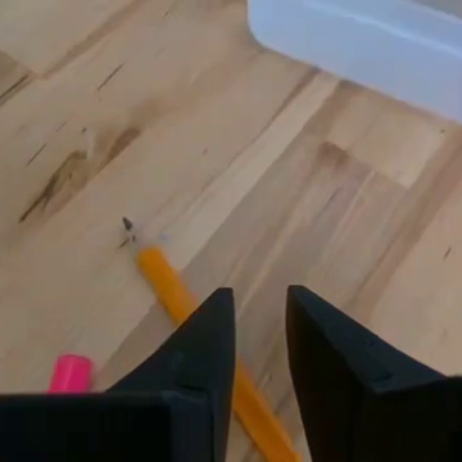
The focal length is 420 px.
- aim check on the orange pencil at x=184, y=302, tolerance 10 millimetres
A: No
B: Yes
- A
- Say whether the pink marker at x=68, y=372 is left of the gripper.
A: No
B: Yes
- B
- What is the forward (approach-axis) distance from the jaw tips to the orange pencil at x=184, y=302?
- 8 millimetres
